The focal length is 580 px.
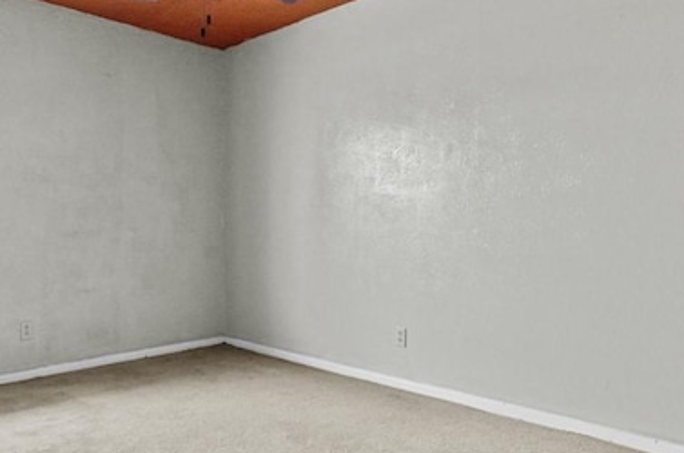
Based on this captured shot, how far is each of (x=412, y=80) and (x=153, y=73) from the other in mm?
2126

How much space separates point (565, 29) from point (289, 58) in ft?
6.90

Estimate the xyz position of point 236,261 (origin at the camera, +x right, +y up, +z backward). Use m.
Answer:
(-0.93, -0.31, -5.02)

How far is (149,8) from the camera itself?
4048mm

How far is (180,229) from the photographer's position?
15.7 feet

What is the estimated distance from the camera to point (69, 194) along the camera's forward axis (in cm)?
403

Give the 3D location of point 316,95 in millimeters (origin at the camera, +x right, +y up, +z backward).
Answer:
(-210, 995, -4423)

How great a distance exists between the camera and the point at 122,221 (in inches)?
172

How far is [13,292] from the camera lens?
12.2ft

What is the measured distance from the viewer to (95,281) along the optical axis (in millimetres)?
4189

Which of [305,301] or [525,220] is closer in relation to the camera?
[525,220]

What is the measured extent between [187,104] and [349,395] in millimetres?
2754

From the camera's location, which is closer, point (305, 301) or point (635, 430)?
point (635, 430)

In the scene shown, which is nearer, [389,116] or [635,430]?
[635,430]

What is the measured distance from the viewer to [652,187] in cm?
297

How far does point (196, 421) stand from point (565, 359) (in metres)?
1.98

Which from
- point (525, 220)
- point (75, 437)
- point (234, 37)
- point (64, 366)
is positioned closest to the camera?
point (75, 437)

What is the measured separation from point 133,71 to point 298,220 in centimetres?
176

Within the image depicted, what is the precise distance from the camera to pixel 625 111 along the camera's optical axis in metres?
3.04

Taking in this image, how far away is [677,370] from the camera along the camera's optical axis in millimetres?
2903

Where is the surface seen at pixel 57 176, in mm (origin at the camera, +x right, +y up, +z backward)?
(-2052, 360, -3952)

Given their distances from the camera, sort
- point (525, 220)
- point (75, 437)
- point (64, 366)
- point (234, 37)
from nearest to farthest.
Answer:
point (75, 437) → point (525, 220) → point (64, 366) → point (234, 37)

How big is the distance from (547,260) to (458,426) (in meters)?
1.00
